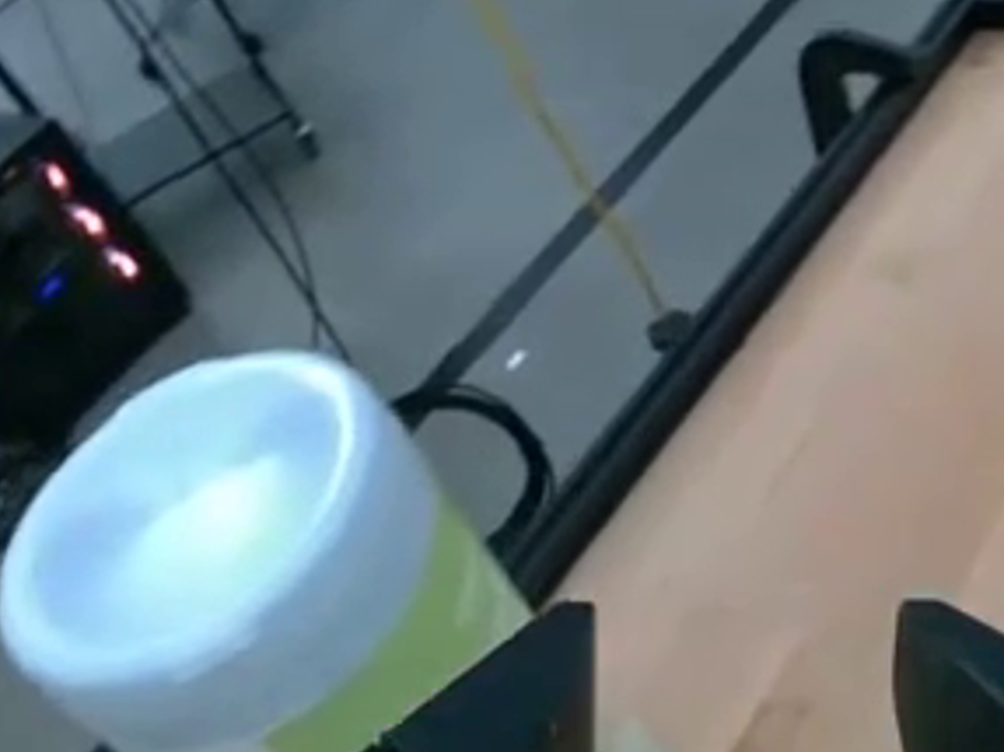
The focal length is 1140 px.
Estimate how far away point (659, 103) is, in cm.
243.1
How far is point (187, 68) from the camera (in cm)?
325.8
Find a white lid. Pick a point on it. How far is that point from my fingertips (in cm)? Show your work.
Where the fingertips would meet: pixel (740, 640), depth: about 11.0 cm
White lid: pixel (225, 529), depth: about 26.3 cm
Ahead = object depth - fingertip depth = 26.3 - 11.0 = 15.3 cm
Right of the fingertips: about -10.5 cm
Down from the fingertips: about 0.1 cm
Distance = sqrt(ahead^2 + right^2 + down^2) = sqrt(15.3^2 + (-10.5)^2 + 0.1^2) = 18.6 cm
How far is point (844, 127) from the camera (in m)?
0.678
